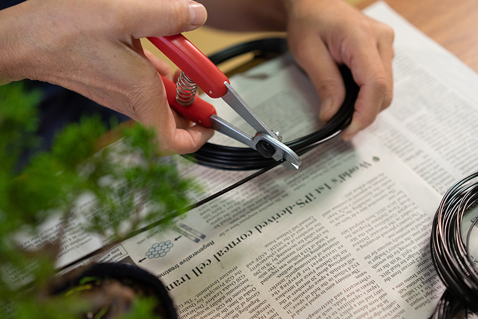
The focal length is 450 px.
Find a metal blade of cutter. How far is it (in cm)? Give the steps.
Position in the image: (262, 130)
Opposite edges: (222, 98), (297, 167)
Apparent size = √((297 − 222)² + (167 − 98)²) = 102 px
Actual size ≈ 9.5 cm
Distance from the camera = focal length × actual size / apparent size = 450 × 9.5 / 102 = 41.9 cm
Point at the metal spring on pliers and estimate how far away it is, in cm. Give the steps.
Position in the image: (185, 90)
Opposite edges: (182, 71), (186, 105)
Apparent size = √((186 − 182)² + (105 − 71)²) = 34 px
Actual size ≈ 3.1 cm
Distance from the camera = focal length × actual size / apparent size = 450 × 3.1 / 34 = 41.0 cm
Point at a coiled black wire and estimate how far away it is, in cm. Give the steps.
Position in the image: (296, 145)
Opposite edges: (193, 161), (351, 73)
Apparent size = √((351 − 193)² + (161 − 73)²) = 181 px
Actual size ≈ 18.4 cm
Distance from the camera = focal length × actual size / apparent size = 450 × 18.4 / 181 = 45.7 cm
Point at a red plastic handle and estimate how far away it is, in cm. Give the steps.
Position in the image: (193, 63)
Opposite edges: (149, 37), (226, 92)
Apparent size = √((226 − 149)² + (92 − 37)²) = 95 px
Actual size ≈ 7.8 cm
Distance from the camera = focal length × actual size / apparent size = 450 × 7.8 / 95 = 36.9 cm
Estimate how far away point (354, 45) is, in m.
0.471
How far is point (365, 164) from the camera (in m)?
0.467
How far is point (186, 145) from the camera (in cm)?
41.5
